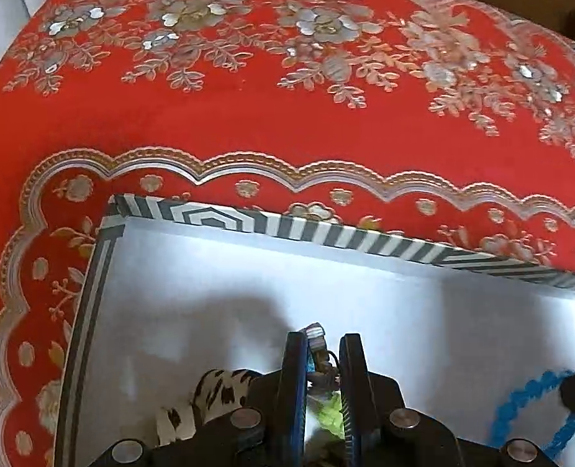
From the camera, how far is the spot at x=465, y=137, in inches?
9.2

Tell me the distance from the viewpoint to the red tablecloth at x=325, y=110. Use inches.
8.9

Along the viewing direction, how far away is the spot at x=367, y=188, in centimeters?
20.7

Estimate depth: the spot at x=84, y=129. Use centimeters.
20.3

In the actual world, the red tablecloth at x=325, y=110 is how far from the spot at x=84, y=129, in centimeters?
14.8

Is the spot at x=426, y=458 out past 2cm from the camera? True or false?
True.

